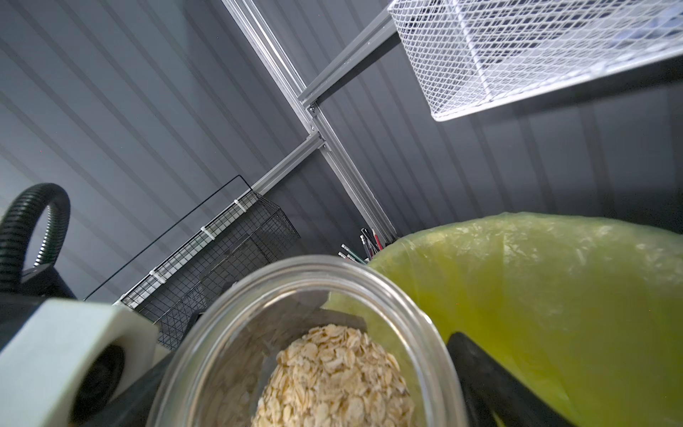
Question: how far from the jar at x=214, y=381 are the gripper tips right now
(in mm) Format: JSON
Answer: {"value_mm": 42}

